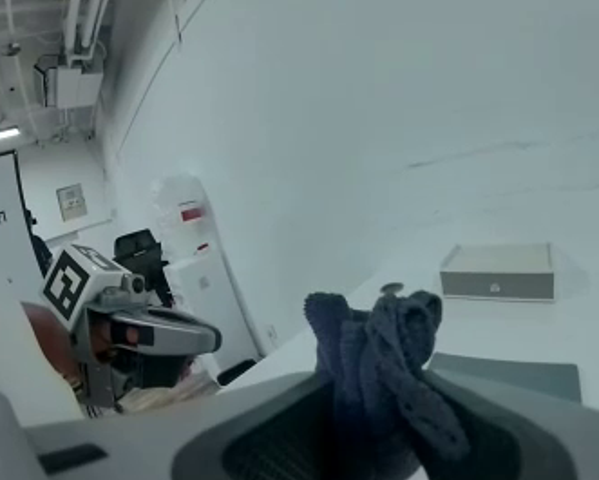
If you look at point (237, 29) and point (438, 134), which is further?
point (237, 29)

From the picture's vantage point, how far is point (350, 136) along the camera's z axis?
728 millimetres

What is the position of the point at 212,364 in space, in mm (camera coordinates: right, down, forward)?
(-520, 704, 1531)

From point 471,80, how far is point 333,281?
0.751m

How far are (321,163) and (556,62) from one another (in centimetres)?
66.9

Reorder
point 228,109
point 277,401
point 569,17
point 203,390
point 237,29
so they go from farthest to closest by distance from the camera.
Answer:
point 203,390 > point 228,109 > point 237,29 > point 569,17 > point 277,401

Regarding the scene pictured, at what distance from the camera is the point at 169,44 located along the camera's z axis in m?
1.415

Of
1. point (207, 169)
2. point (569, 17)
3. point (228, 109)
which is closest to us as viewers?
point (569, 17)

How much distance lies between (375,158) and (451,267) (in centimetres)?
35.1

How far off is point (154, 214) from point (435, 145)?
4.606ft

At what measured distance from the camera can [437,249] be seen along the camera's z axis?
632mm

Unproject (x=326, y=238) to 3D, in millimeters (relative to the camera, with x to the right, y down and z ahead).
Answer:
(90, -6, 923)

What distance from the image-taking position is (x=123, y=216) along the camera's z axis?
3.272m

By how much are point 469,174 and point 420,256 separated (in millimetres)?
257

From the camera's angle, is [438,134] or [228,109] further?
[228,109]

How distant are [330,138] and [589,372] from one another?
0.799 metres

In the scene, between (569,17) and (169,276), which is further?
(169,276)

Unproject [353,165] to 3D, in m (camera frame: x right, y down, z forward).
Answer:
(0.148, -0.212, 0.749)

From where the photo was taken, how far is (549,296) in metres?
0.354

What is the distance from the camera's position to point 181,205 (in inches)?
57.61

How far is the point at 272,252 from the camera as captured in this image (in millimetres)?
1198

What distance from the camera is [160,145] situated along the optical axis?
192.5 cm

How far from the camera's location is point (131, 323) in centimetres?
25.1
